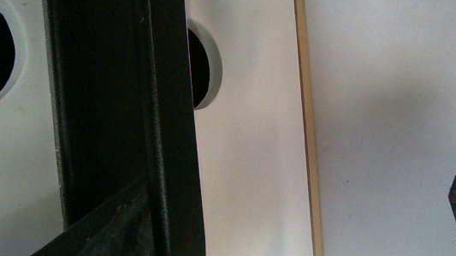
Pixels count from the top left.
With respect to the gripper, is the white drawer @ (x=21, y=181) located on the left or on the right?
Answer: Left.
